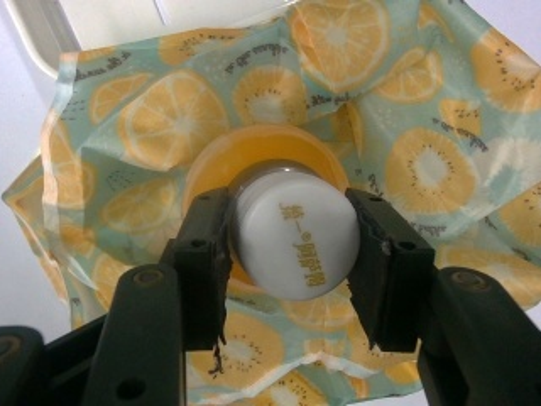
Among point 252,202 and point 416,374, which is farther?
point 416,374

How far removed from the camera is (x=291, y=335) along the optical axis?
18.7 centimetres

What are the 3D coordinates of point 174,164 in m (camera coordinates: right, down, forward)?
(-0.039, -0.016, 0.149)

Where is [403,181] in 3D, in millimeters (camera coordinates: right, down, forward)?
(70, -11, 200)

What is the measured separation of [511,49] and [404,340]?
0.541ft

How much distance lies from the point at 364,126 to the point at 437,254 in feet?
0.258

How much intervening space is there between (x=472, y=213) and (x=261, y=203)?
0.477ft

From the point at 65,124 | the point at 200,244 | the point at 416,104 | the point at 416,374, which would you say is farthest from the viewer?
the point at 416,374

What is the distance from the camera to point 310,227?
90 mm

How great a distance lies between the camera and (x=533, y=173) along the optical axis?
185 millimetres

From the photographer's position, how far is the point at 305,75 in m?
0.183

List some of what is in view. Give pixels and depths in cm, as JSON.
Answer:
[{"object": "fruit-print cloth", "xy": [431, 159], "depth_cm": 19.6}, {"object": "white-capped bottle", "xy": [296, 242], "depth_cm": 9.0}]

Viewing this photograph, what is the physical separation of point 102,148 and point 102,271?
0.258 ft

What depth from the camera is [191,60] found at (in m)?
0.159

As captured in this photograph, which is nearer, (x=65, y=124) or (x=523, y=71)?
(x=65, y=124)

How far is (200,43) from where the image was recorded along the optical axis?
17.9 centimetres

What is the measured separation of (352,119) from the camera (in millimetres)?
214

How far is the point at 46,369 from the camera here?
0.057 metres
